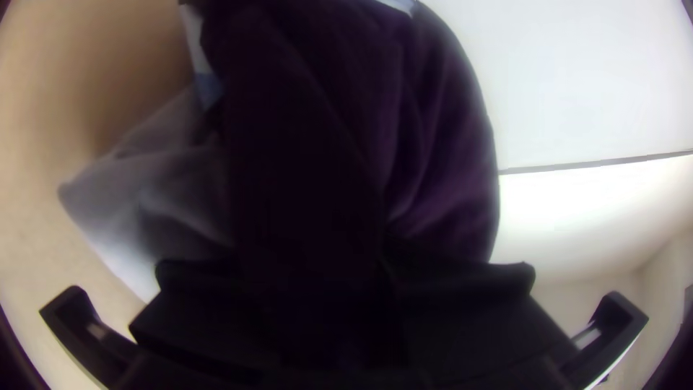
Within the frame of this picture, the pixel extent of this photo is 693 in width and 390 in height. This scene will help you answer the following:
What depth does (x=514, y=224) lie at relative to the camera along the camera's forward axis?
2.174ft

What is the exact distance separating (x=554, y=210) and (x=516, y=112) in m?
0.402

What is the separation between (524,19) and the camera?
0.271 m

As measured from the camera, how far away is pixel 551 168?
0.459m

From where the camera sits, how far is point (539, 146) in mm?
435

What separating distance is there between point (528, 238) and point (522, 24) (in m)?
0.738

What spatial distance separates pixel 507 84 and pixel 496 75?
0.029 meters

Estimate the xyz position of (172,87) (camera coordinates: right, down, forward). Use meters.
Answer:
(-0.072, -0.032, 0.079)

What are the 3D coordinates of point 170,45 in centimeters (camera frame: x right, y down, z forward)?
(-8.4, -5.7, 8.5)

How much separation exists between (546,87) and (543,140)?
5.41 inches

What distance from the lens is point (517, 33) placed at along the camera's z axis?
0.971ft

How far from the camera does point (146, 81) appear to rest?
0.077 m

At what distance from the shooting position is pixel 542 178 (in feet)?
1.611

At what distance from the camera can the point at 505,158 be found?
502mm

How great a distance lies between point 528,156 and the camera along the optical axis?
46.7 centimetres

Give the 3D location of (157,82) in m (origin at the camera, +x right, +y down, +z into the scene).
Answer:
(-0.084, -0.037, 0.081)
